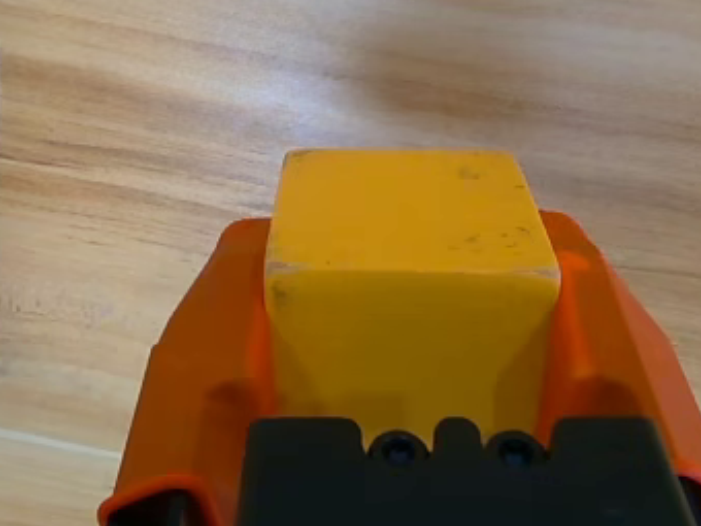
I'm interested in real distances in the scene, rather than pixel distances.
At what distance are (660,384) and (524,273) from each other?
0.02 meters

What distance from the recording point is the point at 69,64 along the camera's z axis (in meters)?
0.22

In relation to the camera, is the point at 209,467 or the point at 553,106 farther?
the point at 553,106

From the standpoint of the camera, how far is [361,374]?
0.402ft

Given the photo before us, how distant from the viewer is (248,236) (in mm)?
136

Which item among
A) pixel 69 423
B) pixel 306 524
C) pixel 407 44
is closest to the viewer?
pixel 306 524

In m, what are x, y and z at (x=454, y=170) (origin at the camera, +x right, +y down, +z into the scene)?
(0.018, -0.016, 0.135)

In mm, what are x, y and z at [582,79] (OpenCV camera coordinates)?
(61, -48, 207)

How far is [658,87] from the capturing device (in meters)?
0.21

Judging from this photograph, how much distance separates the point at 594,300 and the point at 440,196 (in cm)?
2.9

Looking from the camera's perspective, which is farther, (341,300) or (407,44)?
(407,44)

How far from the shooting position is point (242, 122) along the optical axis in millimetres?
222

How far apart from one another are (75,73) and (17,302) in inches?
3.03

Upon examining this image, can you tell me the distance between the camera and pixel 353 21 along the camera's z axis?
0.679ft

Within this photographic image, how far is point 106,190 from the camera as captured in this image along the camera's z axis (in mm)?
234

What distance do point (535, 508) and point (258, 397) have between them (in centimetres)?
4.3

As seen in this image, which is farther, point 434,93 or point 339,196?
point 434,93

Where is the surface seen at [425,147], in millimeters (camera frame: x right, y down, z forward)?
(21, -32, 219)

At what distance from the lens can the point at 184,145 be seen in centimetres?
22.6

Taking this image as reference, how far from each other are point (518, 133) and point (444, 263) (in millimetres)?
111

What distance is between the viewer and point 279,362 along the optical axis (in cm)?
12.2

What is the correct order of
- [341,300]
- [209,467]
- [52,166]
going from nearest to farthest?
[209,467] < [341,300] < [52,166]

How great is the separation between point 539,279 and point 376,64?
0.371ft
